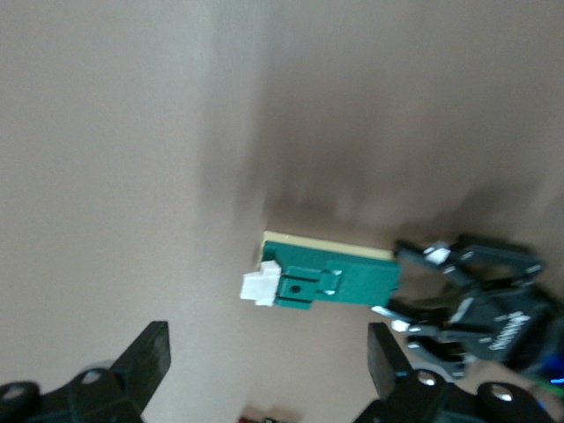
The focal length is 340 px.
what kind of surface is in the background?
a plain greyish-beige surface
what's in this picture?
a black robotic gripper is holding a teal green block-like part with a white piece on its end, above a plain pale surface.
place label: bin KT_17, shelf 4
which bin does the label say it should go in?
KT_17
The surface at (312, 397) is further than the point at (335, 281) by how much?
Approximately 11.4 cm
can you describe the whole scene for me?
a black mechanical gripper comes in from the right and holds a teal part with a cream edge and a white tip. two more black fingers poke in along the bottom edge, and a small dark and red thing is just visible at the bottom. the background is a plain greyish-beige surface with soft shadows.
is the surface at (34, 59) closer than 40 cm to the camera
Yes
